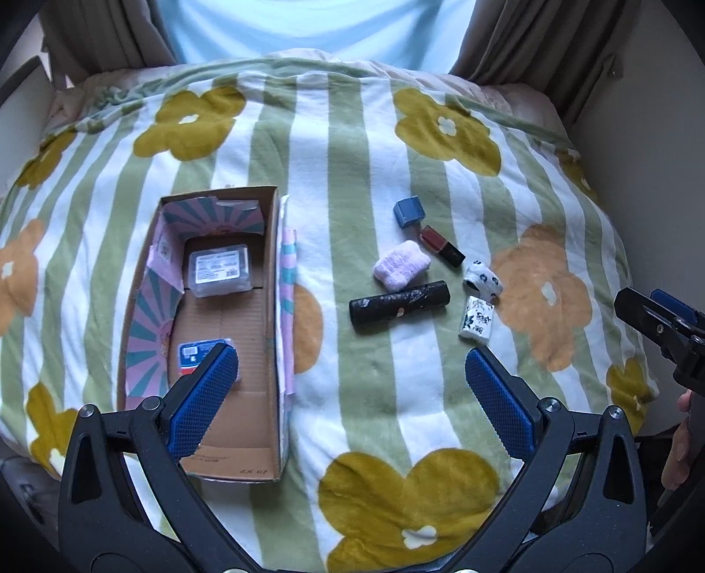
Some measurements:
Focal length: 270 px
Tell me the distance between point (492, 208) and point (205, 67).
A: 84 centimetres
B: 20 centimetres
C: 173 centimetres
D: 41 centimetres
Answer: A: 84 centimetres
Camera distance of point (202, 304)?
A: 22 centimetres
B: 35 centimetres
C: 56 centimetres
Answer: B: 35 centimetres
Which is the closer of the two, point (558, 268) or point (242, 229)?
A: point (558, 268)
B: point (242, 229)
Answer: B: point (242, 229)
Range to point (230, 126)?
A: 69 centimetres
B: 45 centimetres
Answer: B: 45 centimetres
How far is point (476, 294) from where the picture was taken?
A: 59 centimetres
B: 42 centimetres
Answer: B: 42 centimetres
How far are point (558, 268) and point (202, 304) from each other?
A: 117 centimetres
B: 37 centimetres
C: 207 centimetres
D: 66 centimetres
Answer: D: 66 centimetres
